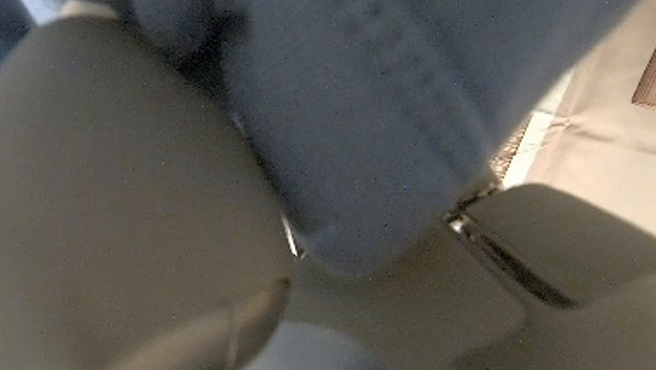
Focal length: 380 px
Input: In this photo, does point (649, 16) lie less than 0.3 m from the point the shot was taken from? (Y/N)
Output: N.
Input: Find the distance between point (649, 189) and the camera.
Output: 0.469 m.
Input: Estimate the camera's range to point (527, 139).
Output: 0.448 m.
Input: From the viewpoint of this shot, is point (617, 51) under 0.9 m away? (Y/N)
Output: Y.
Input: How far is point (625, 80) from where the picture was taken?
Output: 0.430 m.
